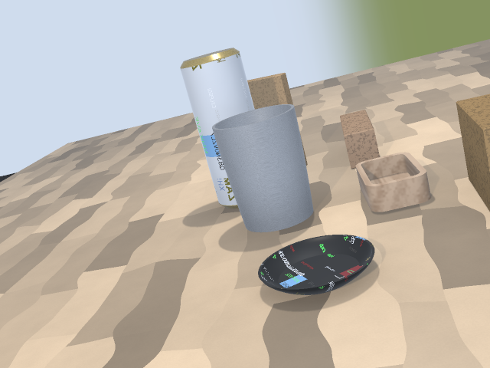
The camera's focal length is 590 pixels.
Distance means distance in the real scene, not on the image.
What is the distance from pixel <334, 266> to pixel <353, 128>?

22.8 cm

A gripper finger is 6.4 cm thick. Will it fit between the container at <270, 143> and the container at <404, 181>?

No

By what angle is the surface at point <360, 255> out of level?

37°

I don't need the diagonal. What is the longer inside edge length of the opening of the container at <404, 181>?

6.3 cm

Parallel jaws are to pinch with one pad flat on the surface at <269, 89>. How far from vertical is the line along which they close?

90°

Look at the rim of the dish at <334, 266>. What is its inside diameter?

6.7 cm

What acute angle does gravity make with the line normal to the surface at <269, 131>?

89°

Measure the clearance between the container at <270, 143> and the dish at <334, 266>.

5.7 cm

